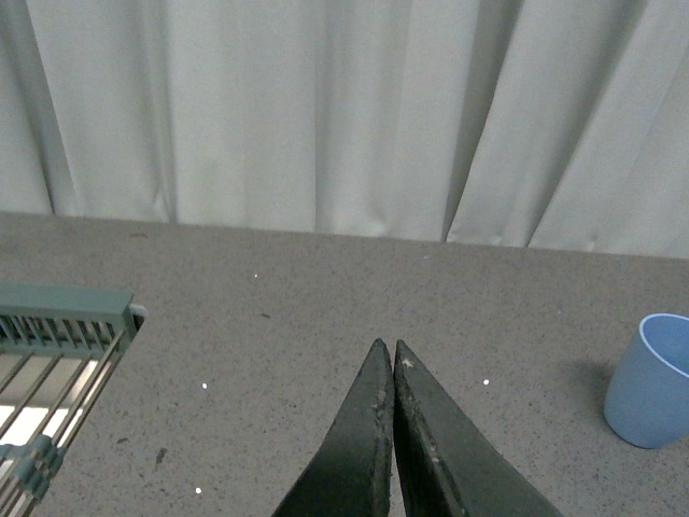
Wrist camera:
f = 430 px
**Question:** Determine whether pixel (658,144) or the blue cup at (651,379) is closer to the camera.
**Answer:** The blue cup at (651,379)

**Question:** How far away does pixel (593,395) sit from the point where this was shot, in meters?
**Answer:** Around 0.414m

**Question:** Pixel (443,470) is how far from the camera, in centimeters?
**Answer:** Around 6.2cm

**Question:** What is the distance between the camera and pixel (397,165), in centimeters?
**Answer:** Around 58.2cm

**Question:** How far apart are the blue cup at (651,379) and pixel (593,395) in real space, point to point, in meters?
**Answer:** Around 0.084m

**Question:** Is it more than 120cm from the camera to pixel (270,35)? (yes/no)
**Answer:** No

